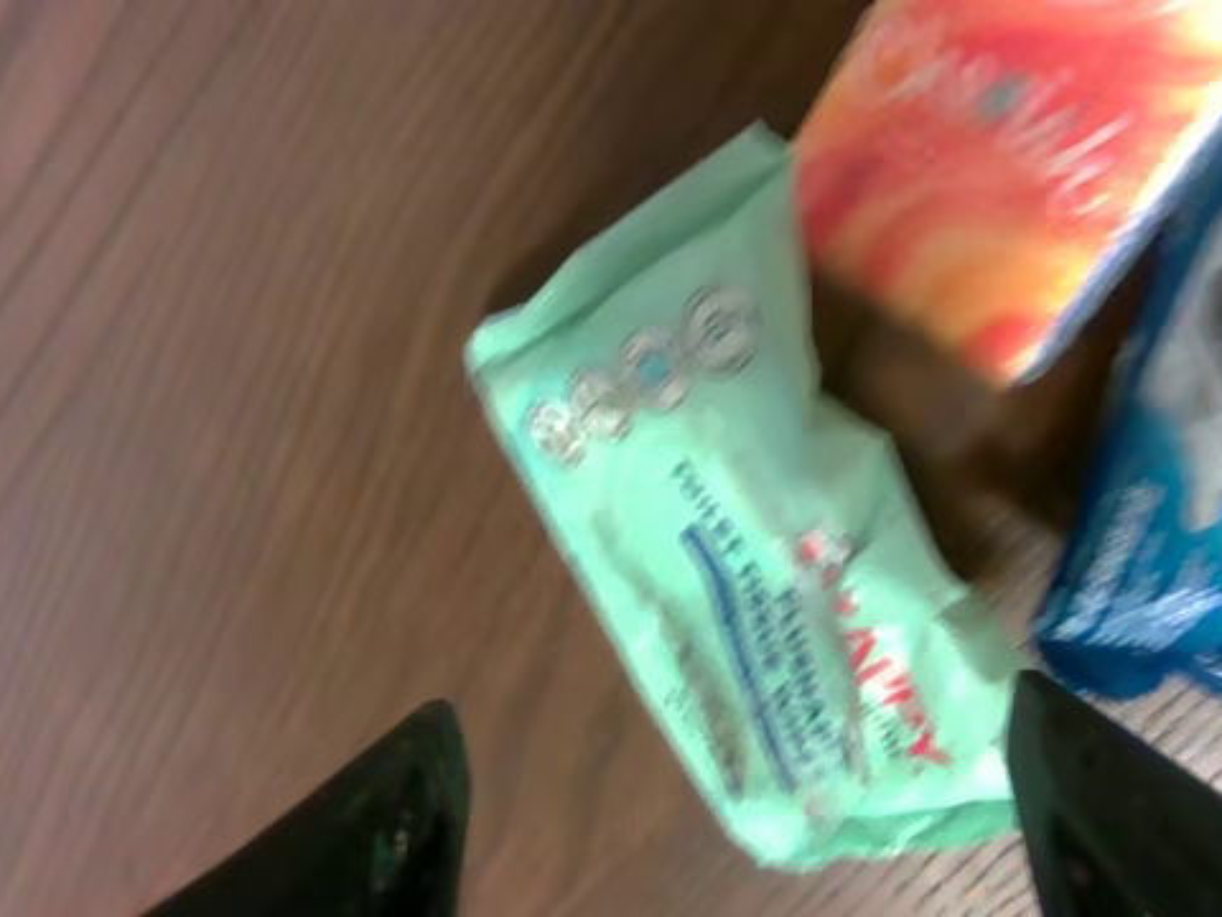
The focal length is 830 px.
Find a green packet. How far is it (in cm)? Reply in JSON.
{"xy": [818, 661], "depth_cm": 14.5}
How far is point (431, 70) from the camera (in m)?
0.171
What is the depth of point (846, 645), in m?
0.143
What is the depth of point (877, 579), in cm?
13.9
